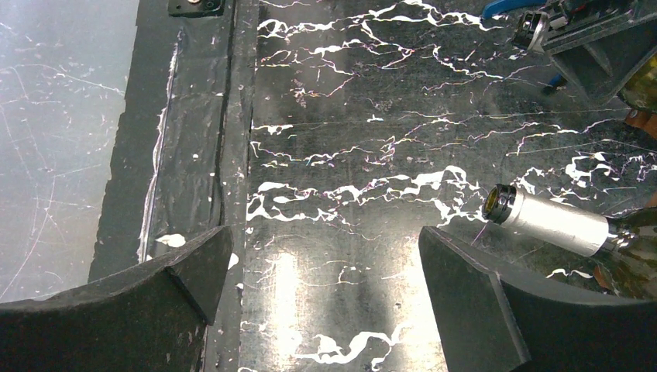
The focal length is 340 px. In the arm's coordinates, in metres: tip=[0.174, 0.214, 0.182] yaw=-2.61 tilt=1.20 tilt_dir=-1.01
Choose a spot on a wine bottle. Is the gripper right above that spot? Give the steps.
Wine bottle: at (617, 240)
Spot straight below the gripper: (339, 268)
Gap right in the image ≈ 0.179 m
Gap up in the image ≈ 0.005 m
Image right, in the arm's axes = (cos(yaw), sin(yaw)) = (cos(-2.61), sin(-2.61)) = (-0.862, -0.507)
Image up, in the arm's axes = (-sin(yaw), cos(yaw)) = (0.507, -0.862)
Move = gap right × image right + gap up × image up = 0.179 × (-0.862, -0.507) + 0.005 × (0.507, -0.862) = (-0.152, -0.095) m
New position = tip + move = (0.174, 0.214) + (-0.152, -0.095) = (0.022, 0.119) m
Length of the move = √((-0.152)² + (-0.095)²) = 0.179 m
Lined up (within 0.02 m)? 0.179 ≥ 0.02, so no
